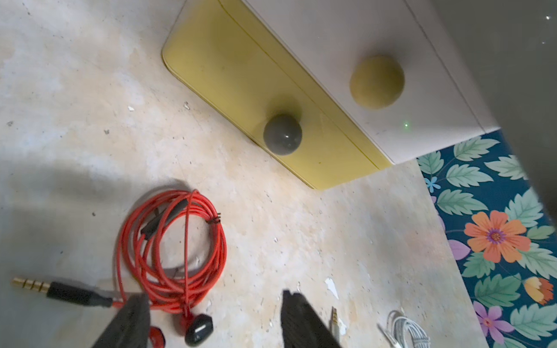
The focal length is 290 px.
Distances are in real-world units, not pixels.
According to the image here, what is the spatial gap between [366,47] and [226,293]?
0.532ft

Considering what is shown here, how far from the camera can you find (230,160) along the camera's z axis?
22.1 cm

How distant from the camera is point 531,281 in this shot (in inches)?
25.01

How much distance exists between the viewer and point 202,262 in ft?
0.571

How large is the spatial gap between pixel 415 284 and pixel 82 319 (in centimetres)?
41.7

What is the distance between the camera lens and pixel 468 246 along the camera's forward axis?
691 mm

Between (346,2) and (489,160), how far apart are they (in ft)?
2.160

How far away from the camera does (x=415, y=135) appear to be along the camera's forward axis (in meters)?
0.227

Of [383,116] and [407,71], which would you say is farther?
[383,116]

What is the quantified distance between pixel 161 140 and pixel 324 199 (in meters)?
0.193

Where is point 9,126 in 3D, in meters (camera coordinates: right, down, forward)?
(-0.123, -0.020, 0.109)

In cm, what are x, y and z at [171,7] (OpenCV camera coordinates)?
(-9.2, -13.4, 22.2)

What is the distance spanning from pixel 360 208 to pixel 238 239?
0.711 feet

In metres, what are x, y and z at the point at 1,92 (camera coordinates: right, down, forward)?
(-0.130, -0.035, 0.109)

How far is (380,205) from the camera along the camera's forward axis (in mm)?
437

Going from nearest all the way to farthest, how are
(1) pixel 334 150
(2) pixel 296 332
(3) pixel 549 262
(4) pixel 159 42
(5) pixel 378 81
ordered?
(2) pixel 296 332, (5) pixel 378 81, (4) pixel 159 42, (1) pixel 334 150, (3) pixel 549 262

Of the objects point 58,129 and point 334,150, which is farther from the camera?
point 334,150

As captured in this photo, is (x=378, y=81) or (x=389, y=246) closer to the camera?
(x=378, y=81)

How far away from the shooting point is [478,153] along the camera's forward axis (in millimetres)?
702

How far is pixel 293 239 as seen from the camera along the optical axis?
0.253 meters

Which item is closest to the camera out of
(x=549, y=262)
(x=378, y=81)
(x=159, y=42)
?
(x=378, y=81)

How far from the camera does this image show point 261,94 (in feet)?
0.679

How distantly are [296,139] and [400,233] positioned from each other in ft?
0.998
